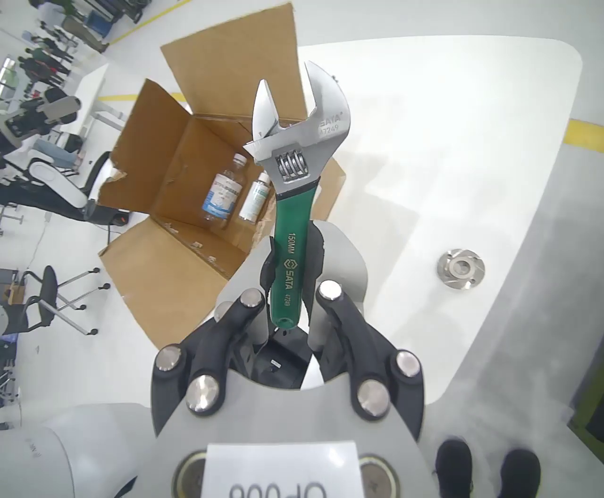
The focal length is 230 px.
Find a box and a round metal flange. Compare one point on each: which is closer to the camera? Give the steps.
Box: at (155, 263), depth ≈ 36.2 cm
Round metal flange: at (459, 267), depth ≈ 29.6 cm
Comparison: 29.6 < 36.2
Answer: round metal flange
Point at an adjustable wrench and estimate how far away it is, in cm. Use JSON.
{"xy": [292, 189], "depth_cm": 10.5}
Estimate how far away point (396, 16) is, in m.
1.140
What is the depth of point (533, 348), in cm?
63.2
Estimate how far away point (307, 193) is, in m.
0.106
